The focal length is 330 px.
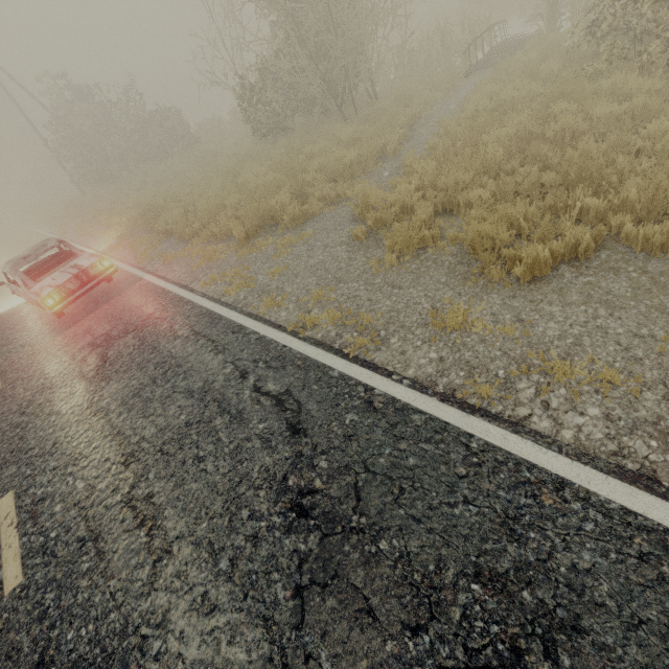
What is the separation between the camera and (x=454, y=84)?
13.0 meters

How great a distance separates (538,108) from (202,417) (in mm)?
9312

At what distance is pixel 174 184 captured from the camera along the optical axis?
655 inches

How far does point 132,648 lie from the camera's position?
8.05 ft

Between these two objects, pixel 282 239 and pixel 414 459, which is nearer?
pixel 414 459

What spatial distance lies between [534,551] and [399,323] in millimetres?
2740

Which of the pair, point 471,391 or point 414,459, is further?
point 471,391

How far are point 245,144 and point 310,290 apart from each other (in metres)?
16.3

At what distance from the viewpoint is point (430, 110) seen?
1201cm

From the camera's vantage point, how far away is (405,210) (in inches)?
259

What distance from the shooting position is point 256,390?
160 inches

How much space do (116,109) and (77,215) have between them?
8066 mm

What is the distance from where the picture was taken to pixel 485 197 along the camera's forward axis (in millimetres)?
5309

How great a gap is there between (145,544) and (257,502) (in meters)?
1.10

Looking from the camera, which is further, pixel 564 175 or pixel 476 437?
pixel 564 175

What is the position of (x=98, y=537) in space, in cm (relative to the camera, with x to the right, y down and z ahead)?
(-229, 197, 324)

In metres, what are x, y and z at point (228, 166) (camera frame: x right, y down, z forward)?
(-4.72, -7.46, 14.87)

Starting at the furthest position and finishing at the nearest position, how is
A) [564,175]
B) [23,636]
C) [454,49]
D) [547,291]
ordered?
[454,49]
[564,175]
[547,291]
[23,636]

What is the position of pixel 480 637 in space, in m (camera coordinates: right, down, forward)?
(0.84, 1.74, 1.93)

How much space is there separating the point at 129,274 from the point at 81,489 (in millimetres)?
6962

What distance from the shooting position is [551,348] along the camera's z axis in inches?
130

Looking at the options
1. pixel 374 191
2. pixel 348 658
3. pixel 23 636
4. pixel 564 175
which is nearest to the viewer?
pixel 348 658

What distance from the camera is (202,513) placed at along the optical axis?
3068mm
